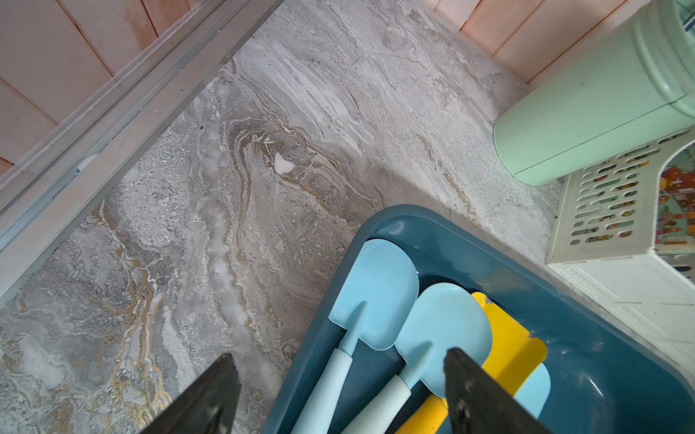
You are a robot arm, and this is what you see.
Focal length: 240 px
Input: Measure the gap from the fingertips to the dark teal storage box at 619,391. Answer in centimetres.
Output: Roughly 32.2 centimetres.
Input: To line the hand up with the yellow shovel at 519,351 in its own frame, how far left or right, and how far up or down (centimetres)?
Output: 16.2 centimetres right and 11.0 centimetres down.
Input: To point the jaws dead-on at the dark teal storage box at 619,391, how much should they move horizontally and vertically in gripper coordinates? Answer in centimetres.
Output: 27.1 centimetres right and 15.6 centimetres down.
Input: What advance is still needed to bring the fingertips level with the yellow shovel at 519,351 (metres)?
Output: Roughly 0.085 metres.
